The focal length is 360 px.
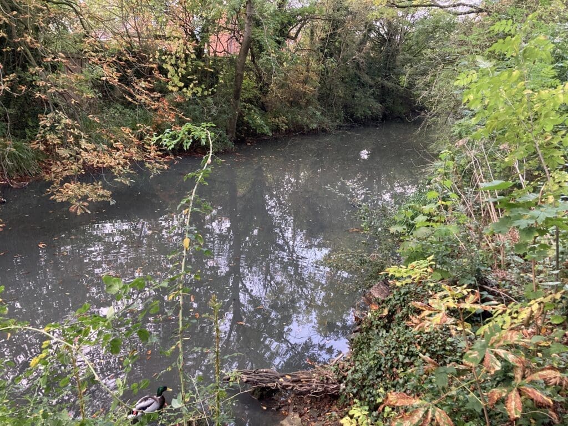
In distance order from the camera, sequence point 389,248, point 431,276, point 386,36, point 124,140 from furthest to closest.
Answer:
1. point 386,36
2. point 124,140
3. point 389,248
4. point 431,276

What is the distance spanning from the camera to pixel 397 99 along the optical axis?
20.5 meters

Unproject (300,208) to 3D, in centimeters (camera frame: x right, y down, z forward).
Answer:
(37, -9, 783)

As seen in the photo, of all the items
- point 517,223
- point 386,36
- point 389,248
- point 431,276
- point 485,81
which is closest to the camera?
point 517,223

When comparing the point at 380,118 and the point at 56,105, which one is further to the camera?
the point at 380,118

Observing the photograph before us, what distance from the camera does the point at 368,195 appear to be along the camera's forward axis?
28.1 feet

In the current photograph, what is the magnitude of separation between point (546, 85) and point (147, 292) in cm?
467

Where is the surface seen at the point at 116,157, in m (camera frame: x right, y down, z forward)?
(-2.39, -0.80, 5.12)

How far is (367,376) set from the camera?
2.71m

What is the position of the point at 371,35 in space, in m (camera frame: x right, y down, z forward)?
(4.25, -8.65, 17.47)

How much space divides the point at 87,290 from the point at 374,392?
3586mm

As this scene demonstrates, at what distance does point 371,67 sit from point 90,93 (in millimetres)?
16012

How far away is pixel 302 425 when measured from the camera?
270 centimetres

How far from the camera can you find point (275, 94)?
13211 millimetres

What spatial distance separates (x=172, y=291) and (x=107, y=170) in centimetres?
849

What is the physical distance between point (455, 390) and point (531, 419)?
0.28 meters

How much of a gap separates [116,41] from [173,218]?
3.08 meters

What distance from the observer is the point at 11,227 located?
236 inches

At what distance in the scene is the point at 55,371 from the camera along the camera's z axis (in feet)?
5.33

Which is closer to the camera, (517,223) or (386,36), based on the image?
(517,223)

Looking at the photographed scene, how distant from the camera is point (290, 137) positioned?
14859 mm

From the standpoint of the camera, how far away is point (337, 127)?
56.7ft

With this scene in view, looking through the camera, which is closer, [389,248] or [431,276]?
[431,276]
